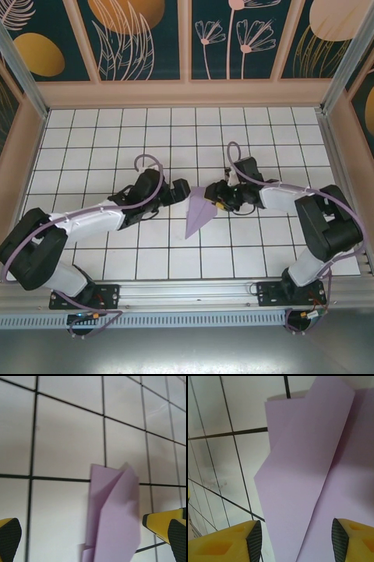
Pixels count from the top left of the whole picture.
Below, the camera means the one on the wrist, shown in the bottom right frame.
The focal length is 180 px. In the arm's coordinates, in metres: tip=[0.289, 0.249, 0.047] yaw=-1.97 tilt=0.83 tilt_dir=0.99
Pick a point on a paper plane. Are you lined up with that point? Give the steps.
Paper plane: pixel (329, 465)
Spot straight below the gripper: (337, 502)
Error right in the picture ≈ -0.006 m
Error up in the picture ≈ 0.025 m
Picture right, in the arm's axes = (cos(yaw), sin(yaw)) = (cos(-1.97), sin(-1.97)) = (-0.389, -0.921)
Picture up, in the arm's axes = (-sin(yaw), cos(yaw)) = (0.921, -0.389)
Move = error right × picture right + error up × picture up = -0.006 × (-0.389, -0.921) + 0.025 × (0.921, -0.389) = (0.025, -0.004) m
Target = tip + move = (0.289, 0.249) + (0.025, -0.004) = (0.314, 0.245) m
Length of the move = √(0.025² + (-0.004)²) = 0.025 m
Lined up (within 0.02 m)? 0.025 ≥ 0.02, so no
